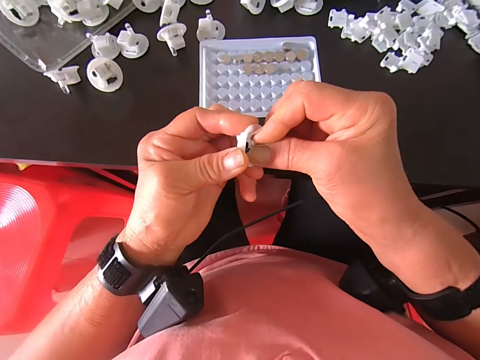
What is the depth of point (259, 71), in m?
0.26
